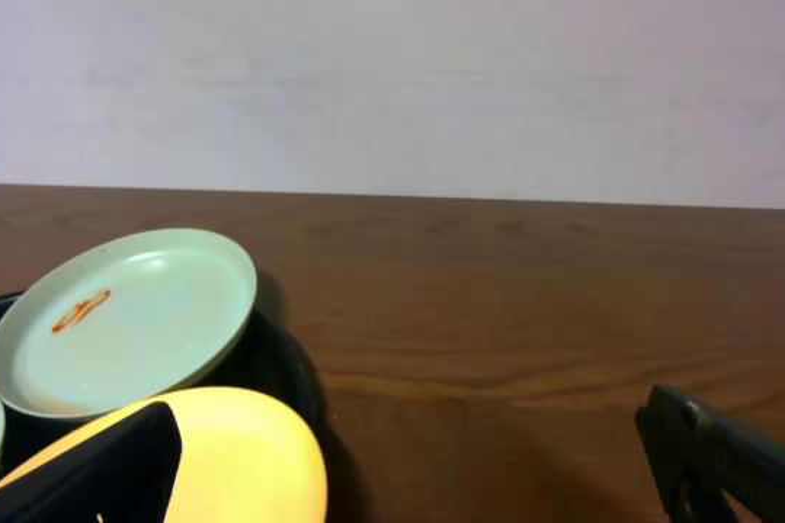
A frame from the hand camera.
> Which half of the picture would contain the part of the back mint plate at (127,320), right or left, after a flip that keeps the left and right edges where they are? Return JSON.
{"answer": "left"}
> Which image half, right or left, should the arm drop a lid in so it is on the other side from the part of the yellow plate at (227,451)? Return JSON.
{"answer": "right"}
